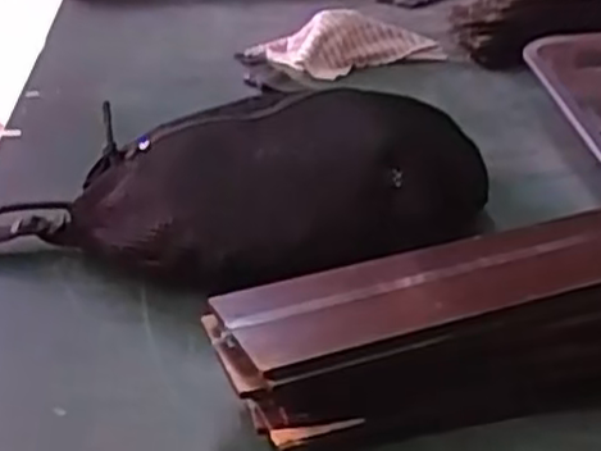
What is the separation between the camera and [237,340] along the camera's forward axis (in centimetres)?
40.6

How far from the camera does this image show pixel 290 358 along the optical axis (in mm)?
386

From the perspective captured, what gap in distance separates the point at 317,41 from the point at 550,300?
54.6 cm

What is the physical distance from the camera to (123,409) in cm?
45.4

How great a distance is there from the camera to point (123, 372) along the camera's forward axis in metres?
0.478

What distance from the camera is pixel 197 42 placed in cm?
103.3

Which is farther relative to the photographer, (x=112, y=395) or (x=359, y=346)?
(x=112, y=395)

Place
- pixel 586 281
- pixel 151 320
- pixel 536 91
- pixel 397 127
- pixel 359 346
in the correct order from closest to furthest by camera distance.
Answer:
pixel 359 346 < pixel 586 281 < pixel 151 320 < pixel 397 127 < pixel 536 91

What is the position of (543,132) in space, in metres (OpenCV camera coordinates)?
(0.200, -0.076, 0.763)

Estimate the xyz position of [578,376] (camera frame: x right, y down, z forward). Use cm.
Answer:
(13.3, 7.3, 44.3)

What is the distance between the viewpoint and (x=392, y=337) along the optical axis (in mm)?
410

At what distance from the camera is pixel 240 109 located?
23.00 inches

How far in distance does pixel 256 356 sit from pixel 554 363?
0.147 metres

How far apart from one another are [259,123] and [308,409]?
226 mm

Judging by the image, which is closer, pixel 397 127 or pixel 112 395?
pixel 112 395

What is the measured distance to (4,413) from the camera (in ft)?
1.463

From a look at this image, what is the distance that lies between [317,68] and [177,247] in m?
0.425

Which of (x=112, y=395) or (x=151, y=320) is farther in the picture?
(x=151, y=320)

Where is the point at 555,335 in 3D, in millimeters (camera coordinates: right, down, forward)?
(120, 52, 436)

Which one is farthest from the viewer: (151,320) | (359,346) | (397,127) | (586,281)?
(397,127)

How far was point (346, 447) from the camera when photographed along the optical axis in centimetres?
42.6

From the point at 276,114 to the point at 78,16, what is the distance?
0.570 meters

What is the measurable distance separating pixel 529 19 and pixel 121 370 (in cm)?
59.3
